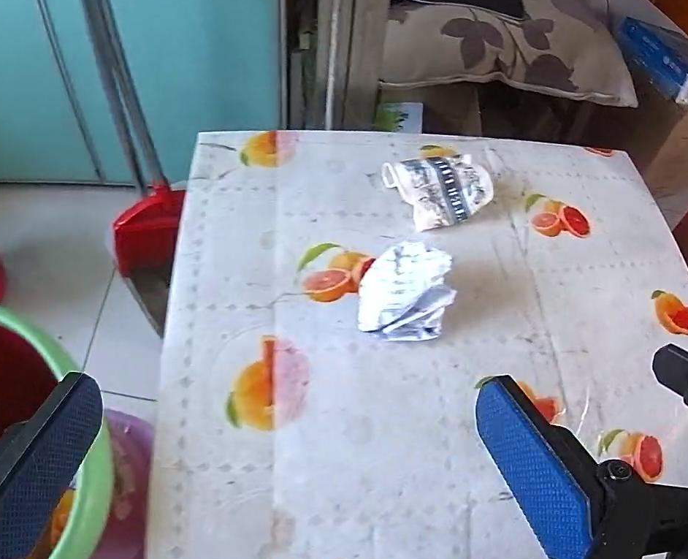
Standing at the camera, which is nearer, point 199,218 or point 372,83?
point 199,218

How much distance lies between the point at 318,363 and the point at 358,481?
9.0 centimetres

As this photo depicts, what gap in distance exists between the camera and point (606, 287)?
384mm

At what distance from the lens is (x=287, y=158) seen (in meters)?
0.43

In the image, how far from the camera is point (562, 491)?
7.4 centimetres

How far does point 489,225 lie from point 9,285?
934 millimetres

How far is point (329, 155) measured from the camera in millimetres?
434

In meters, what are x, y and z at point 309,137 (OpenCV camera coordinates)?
(-0.034, -0.145, 0.445)

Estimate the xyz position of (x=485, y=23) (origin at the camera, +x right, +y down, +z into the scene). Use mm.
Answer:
(233, -387, 592)

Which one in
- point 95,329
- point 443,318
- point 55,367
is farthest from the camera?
point 95,329

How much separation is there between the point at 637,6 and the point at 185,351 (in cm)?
147.1

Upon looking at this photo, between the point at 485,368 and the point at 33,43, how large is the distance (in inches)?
33.87

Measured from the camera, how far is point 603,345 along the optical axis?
35.1 centimetres

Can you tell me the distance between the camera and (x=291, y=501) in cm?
26.7

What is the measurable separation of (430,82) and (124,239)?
571 mm

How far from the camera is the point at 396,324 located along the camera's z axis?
1.036 feet

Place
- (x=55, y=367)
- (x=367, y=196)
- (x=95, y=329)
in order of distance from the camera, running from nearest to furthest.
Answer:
(x=55, y=367)
(x=367, y=196)
(x=95, y=329)

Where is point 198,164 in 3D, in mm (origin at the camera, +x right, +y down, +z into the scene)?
(-141, -112, 411)

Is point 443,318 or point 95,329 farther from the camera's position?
point 95,329

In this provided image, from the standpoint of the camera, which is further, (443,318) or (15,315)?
(443,318)

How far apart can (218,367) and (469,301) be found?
205 millimetres

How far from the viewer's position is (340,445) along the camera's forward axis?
29.1 centimetres

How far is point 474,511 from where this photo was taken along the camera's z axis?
27.3 cm
